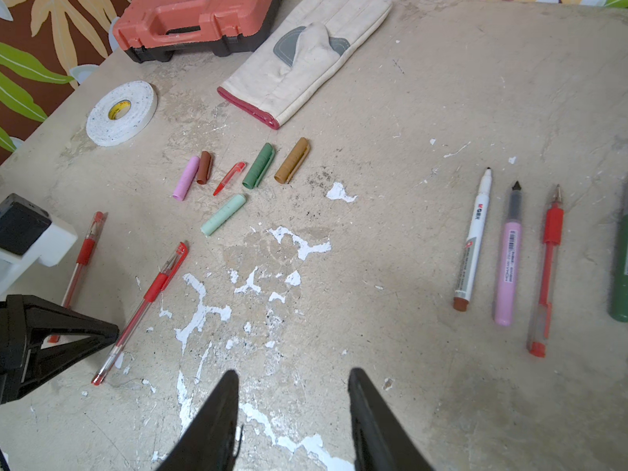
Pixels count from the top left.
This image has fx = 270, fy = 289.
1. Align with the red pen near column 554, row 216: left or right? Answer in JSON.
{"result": "right"}
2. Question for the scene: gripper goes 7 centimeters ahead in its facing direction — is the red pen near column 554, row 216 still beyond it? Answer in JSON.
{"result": true}
